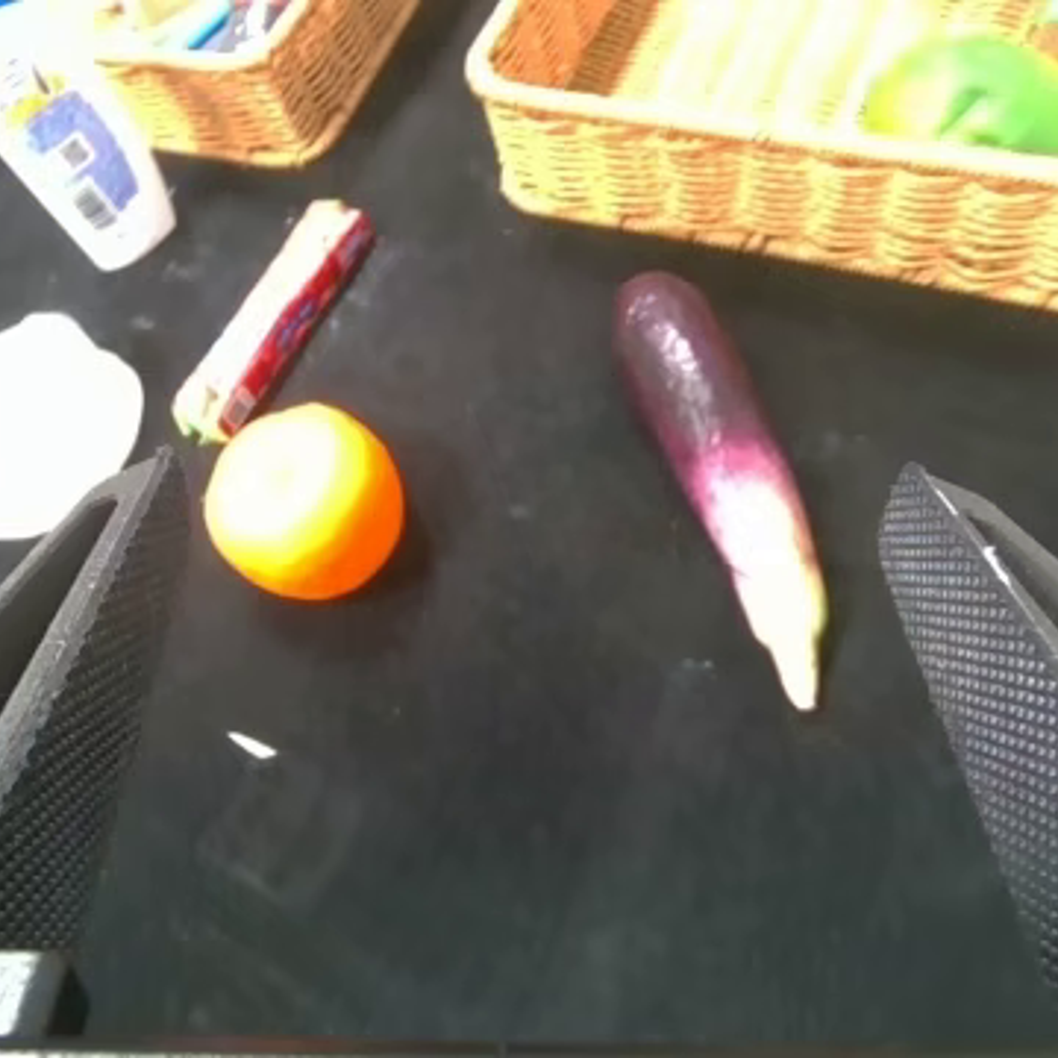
1. If the orange at pixel (x=304, y=501) should be pushed toward the white bottle at pixel (x=4, y=54), do the fingers go on its left or right side in the camera image? Format: JSON
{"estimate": "right"}
2. In image coordinates where y increases downward, which object has the bigger y value: the eggplant or the white bottle at pixel (x=4, y=54)? Format: JSON
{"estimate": "the eggplant"}
3. In a top-to-bottom list of what's in the photo, would the eggplant be placed after the white bottle at pixel (x=4, y=54)? Format: JSON
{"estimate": "yes"}
4. From the camera's viewpoint, would 'go left of the white bottle at pixel (x=4, y=54)' be a good hint for finding the orange at pixel (x=304, y=501)? Format: JSON
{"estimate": "no"}
